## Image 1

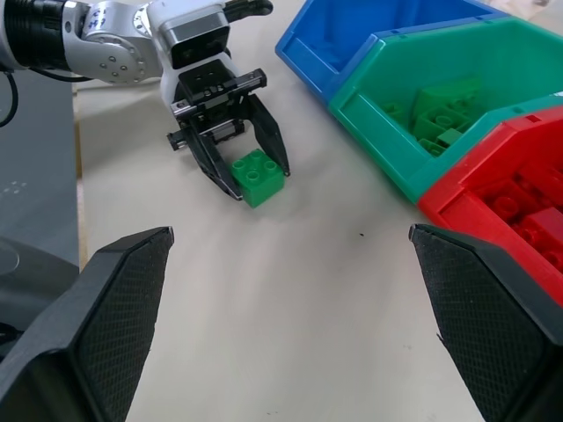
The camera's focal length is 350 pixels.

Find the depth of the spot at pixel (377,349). I'd estimate 19cm.
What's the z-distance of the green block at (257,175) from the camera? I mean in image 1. 25cm.
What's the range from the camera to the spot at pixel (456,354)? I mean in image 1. Roughly 8cm from the viewpoint.
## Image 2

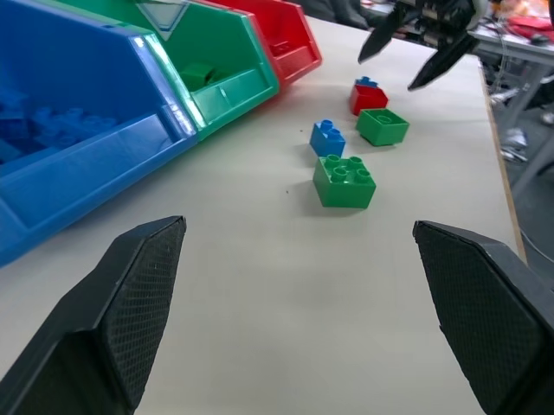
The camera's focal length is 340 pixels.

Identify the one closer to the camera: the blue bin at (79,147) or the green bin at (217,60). The blue bin is nearer.
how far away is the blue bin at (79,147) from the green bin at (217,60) The distance is about 19cm.
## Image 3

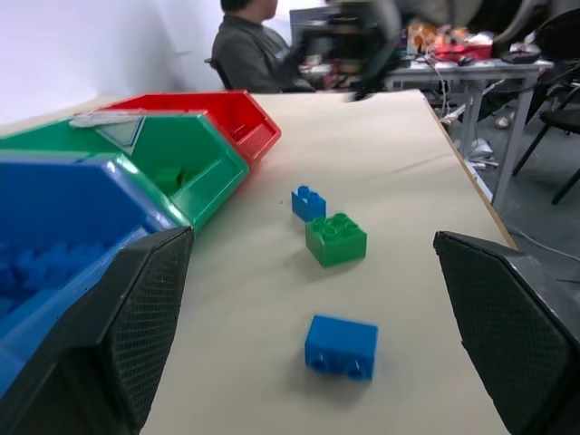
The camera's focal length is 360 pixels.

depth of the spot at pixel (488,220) Its depth is about 28cm.
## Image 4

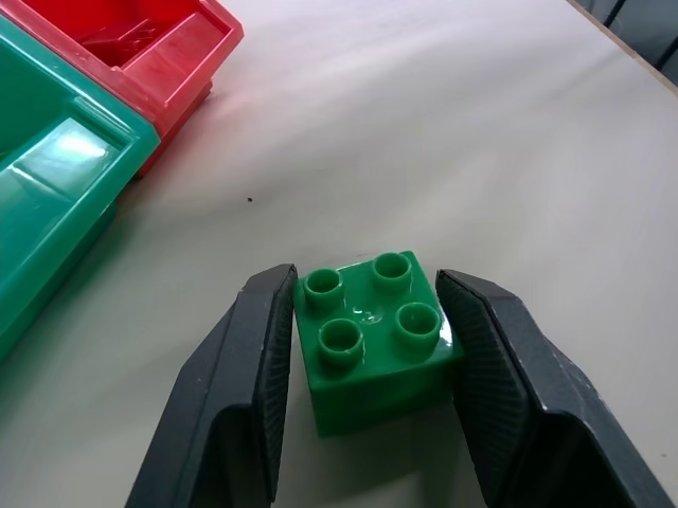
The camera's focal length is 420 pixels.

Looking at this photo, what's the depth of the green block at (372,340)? That's 9cm.
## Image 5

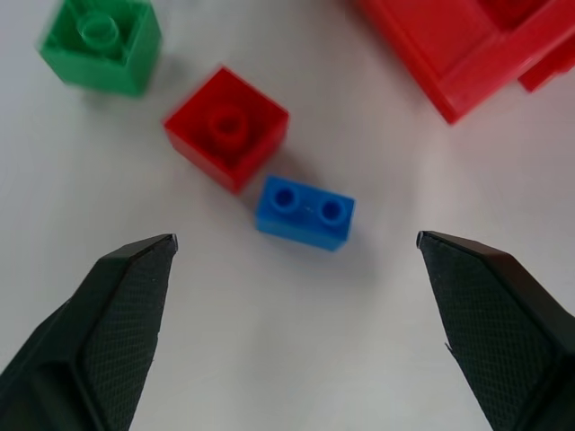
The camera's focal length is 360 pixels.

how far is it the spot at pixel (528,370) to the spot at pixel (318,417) They're about 8cm apart.
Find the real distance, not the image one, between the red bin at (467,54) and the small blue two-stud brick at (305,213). The distance is about 8cm.
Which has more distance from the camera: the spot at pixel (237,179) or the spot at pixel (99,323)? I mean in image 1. Probably the spot at pixel (237,179).
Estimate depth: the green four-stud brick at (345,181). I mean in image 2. About 22cm.
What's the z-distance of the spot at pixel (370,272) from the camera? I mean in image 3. 23cm, roughly.
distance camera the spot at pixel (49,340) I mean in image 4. The camera is 12cm from the spot at pixel (49,340).
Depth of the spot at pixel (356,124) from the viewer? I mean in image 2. 34cm from the camera.
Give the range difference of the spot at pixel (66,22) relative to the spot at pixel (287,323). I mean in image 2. My estimate is 5cm.
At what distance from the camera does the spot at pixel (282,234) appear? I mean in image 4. The camera is 14cm from the spot at pixel (282,234).
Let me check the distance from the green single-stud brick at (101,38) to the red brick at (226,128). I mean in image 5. Somewhere around 6cm.
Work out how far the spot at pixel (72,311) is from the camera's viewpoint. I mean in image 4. 13cm.
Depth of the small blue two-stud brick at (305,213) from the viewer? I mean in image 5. Close to 12cm.
